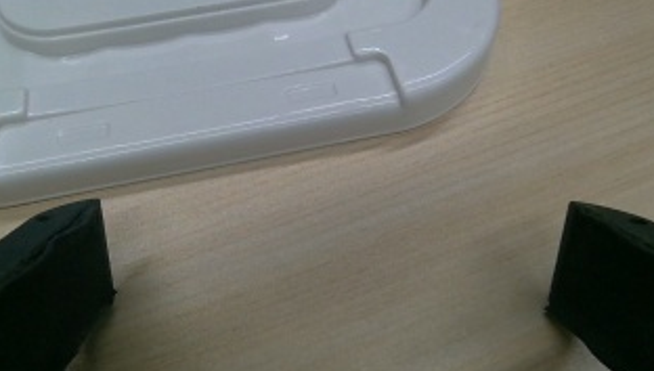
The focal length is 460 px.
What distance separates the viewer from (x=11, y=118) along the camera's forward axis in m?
0.10

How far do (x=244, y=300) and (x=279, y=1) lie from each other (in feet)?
0.26

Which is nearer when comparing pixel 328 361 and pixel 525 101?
pixel 328 361

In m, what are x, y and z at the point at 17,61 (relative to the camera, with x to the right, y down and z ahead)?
(-0.081, -0.033, 0.113)

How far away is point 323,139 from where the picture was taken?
0.11 metres

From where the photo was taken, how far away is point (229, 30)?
0.12m

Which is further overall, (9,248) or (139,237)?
(139,237)

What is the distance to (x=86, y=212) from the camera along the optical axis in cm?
7.5

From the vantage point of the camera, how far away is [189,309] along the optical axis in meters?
0.09

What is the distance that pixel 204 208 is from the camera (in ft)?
0.34

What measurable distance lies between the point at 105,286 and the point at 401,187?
6.9cm

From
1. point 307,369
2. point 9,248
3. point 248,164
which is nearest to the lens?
point 9,248

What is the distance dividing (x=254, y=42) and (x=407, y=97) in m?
0.04

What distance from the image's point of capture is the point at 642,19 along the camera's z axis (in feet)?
0.47

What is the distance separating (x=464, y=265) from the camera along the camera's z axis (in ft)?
0.34

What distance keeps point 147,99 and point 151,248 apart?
0.04 metres

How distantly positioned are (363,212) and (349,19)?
0.180ft

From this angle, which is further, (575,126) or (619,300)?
(575,126)

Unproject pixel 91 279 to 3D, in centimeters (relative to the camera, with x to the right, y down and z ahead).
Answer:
(-4.1, 1.6, 7.5)

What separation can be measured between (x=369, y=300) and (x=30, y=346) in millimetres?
63

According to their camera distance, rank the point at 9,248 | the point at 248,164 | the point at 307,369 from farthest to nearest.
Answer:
the point at 248,164 > the point at 307,369 > the point at 9,248

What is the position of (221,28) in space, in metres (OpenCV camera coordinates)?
(-0.028, -0.042, 0.120)

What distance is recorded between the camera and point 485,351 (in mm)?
95
